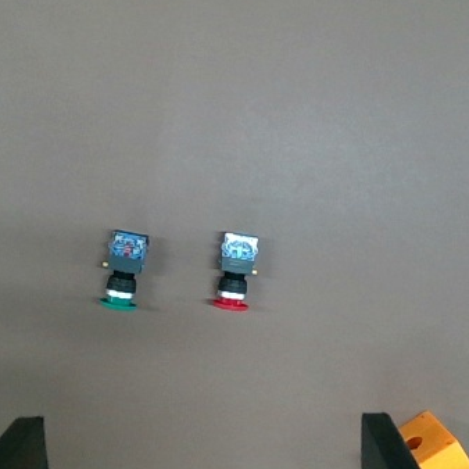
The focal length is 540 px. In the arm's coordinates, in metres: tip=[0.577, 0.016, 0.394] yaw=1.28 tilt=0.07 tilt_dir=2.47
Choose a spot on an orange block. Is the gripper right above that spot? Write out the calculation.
Orange block: pixel (437, 451)
Spot straight below the gripper: (215, 266)
Error right in the picture ≈ 0.211 m
Error up in the picture ≈ -0.175 m
Picture right, in the arm's axes = (cos(yaw), sin(yaw)) = (cos(1.28), sin(1.28)) = (0.287, 0.958)
Picture up, in the arm's axes = (-sin(yaw), cos(yaw)) = (-0.958, 0.287)
Move = error right × picture right + error up × picture up = 0.211 × (0.287, 0.958) + (-0.175) × (-0.958, 0.287) = (0.228, 0.152) m
Target = tip + move = (0.577, 0.016) + (0.228, 0.152) = (0.805, 0.168) m
Length of the move = √(0.228² + 0.152²) = 0.274 m
Lined up (within 0.02 m)? 0.274 ≥ 0.02, so no
